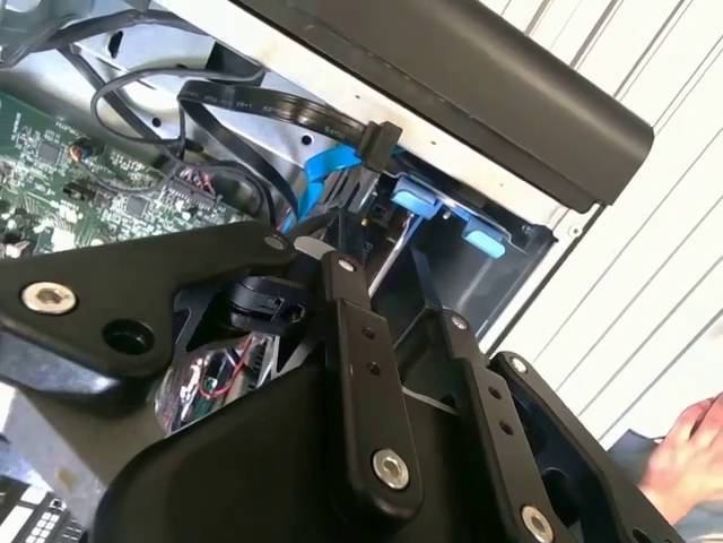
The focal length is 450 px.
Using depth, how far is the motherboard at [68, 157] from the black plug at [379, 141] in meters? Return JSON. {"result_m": 0.251}
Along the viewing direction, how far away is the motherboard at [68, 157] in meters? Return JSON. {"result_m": 0.285}
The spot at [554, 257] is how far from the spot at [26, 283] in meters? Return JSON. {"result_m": 0.157}
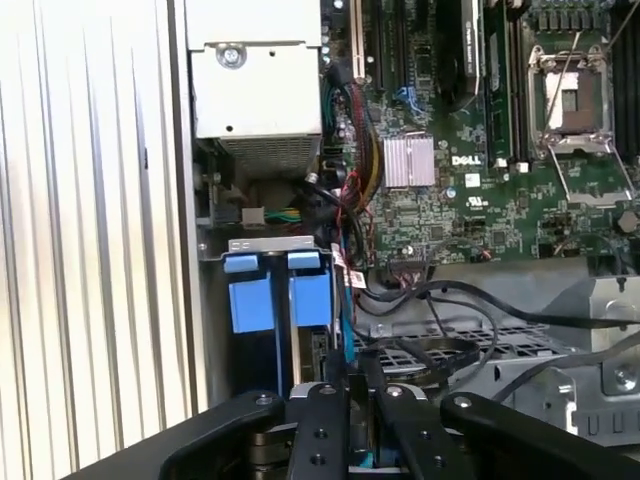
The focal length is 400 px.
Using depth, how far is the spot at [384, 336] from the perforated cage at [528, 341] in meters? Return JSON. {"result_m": 0.116}
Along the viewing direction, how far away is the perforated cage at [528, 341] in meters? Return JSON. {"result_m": 0.313}
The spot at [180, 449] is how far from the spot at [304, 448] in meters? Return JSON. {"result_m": 0.025}
